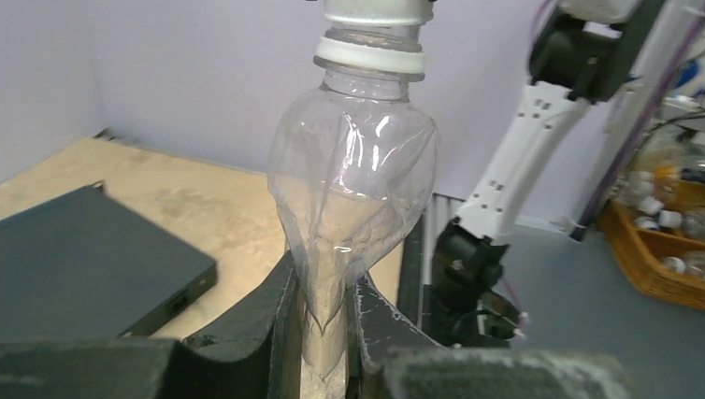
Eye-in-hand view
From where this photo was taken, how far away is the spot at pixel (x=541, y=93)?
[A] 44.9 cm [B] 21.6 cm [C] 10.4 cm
[A]
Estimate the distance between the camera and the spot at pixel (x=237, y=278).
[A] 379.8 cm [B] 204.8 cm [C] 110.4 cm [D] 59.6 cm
[D]
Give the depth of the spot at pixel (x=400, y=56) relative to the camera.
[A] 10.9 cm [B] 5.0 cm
[A]
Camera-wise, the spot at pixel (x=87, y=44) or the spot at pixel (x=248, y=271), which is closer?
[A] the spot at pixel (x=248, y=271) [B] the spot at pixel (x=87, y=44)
[A]
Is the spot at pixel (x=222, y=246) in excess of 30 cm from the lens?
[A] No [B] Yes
[B]
